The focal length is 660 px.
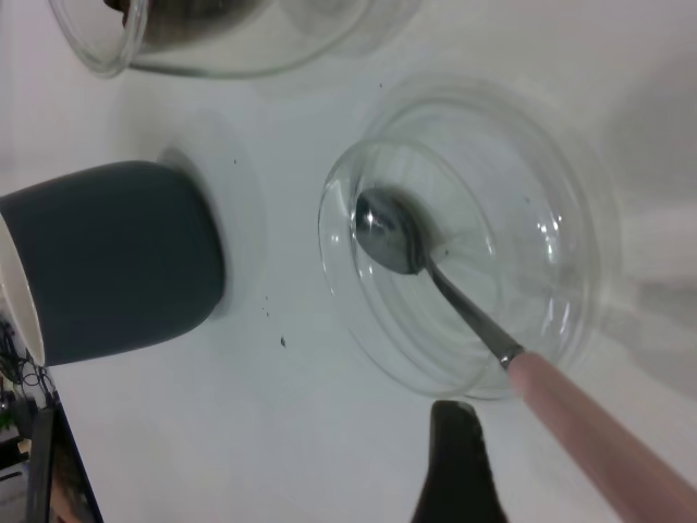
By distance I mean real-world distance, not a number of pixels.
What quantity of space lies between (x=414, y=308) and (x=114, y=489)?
0.635 m

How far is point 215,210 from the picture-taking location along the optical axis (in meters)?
0.322

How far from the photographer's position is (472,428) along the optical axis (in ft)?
0.365

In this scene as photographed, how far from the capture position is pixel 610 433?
123mm

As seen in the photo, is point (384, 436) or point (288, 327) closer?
point (384, 436)

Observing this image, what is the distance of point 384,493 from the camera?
0.267 metres

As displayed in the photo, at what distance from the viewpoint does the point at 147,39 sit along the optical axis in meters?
0.155

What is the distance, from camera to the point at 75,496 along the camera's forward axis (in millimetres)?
1348

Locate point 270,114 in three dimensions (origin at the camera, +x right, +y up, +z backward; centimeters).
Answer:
(-2.8, 5.9, -25.6)

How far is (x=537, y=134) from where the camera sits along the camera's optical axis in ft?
0.529

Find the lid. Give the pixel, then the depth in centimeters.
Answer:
(565, 217), 16.1 centimeters

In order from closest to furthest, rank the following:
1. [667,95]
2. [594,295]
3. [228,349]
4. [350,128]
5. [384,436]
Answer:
[667,95]
[594,295]
[350,128]
[384,436]
[228,349]

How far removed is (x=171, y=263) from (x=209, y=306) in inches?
1.48

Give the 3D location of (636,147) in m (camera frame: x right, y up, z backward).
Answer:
(0.062, 0.026, -0.142)

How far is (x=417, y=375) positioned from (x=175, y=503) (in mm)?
386

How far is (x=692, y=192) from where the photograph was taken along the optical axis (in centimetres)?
13.6

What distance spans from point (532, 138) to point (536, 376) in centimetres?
6.0

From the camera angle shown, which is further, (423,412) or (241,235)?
(241,235)
